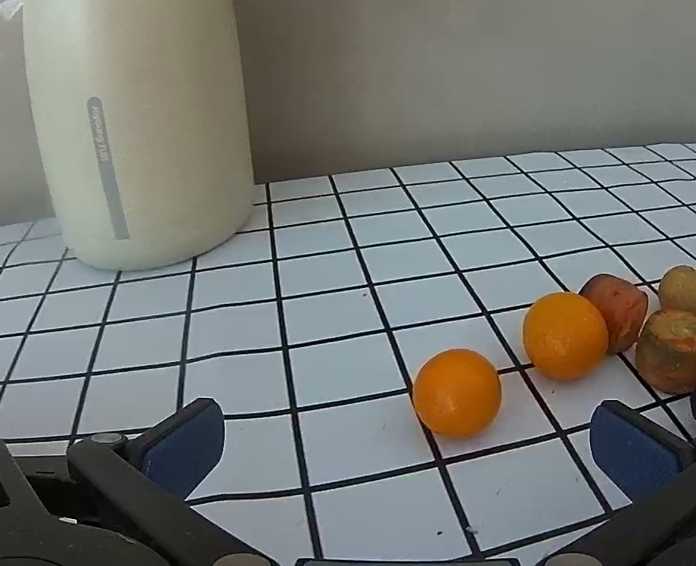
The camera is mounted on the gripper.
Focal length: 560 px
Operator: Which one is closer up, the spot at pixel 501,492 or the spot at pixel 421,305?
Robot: spot at pixel 501,492
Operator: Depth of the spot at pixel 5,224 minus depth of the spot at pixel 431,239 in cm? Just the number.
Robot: 9.5
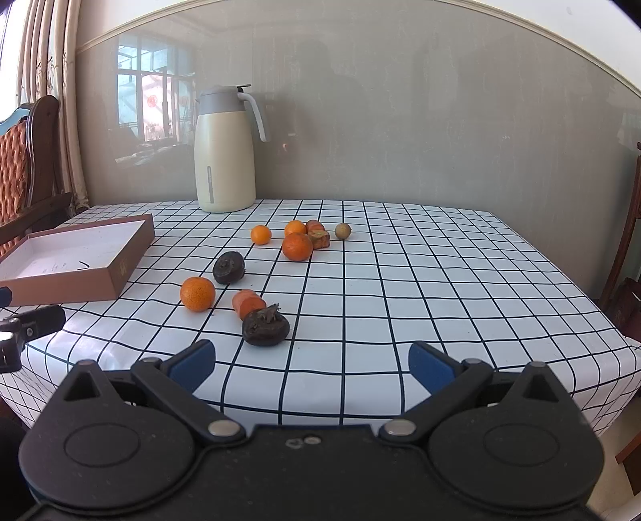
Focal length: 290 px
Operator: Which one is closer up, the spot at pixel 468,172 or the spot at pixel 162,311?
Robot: spot at pixel 162,311
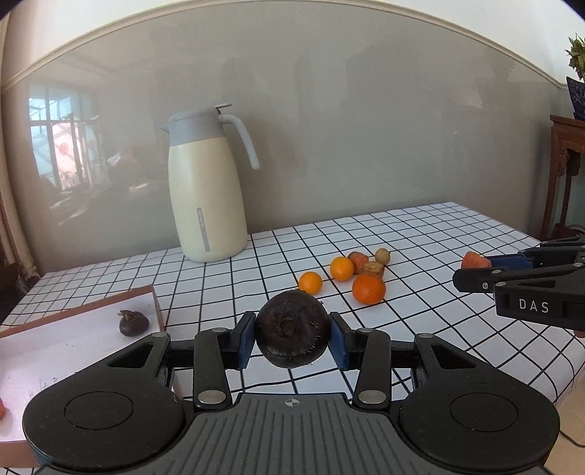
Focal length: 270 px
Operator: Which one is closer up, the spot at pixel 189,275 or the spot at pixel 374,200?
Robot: spot at pixel 189,275
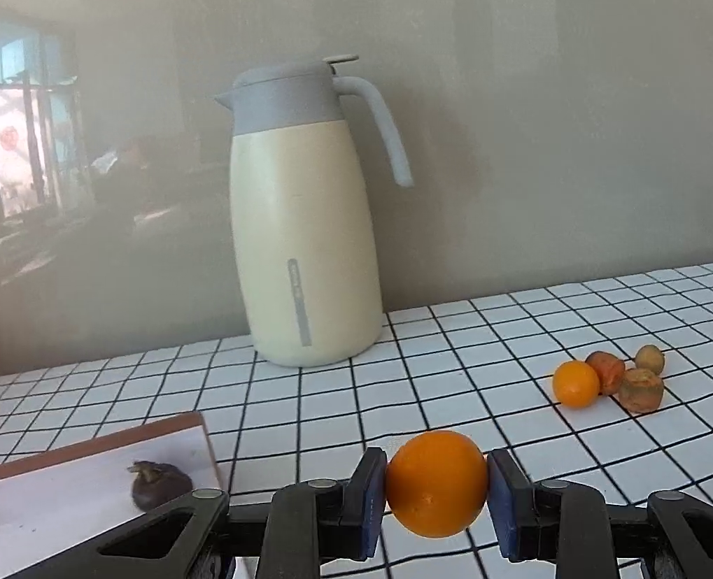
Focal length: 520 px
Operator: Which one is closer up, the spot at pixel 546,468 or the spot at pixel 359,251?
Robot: spot at pixel 546,468
